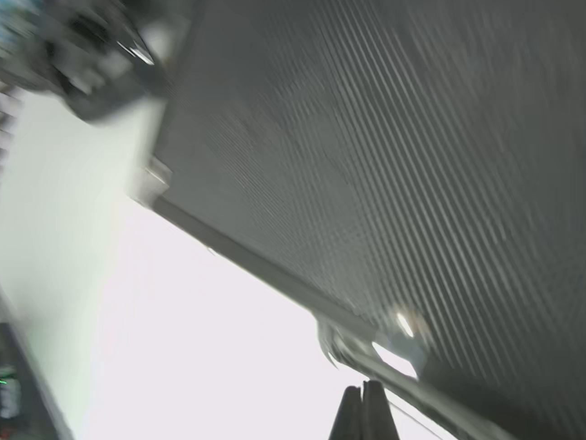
Point <439, 269> — depth?
=> 9.1cm
Would point <552, 230> be more than 5.7cm from the camera in this shot?
=> yes
In this picture, how far from the camera is point <411, 17>?
=> 9.5cm
What distance is there between point <327, 432> and point <315, 18>?
=> 12.5cm
What's the spatial distance between point <134, 8> and point <439, 269>?
=> 28.3cm
Need depth of point <327, 432> from the camera.
=> 7.1cm
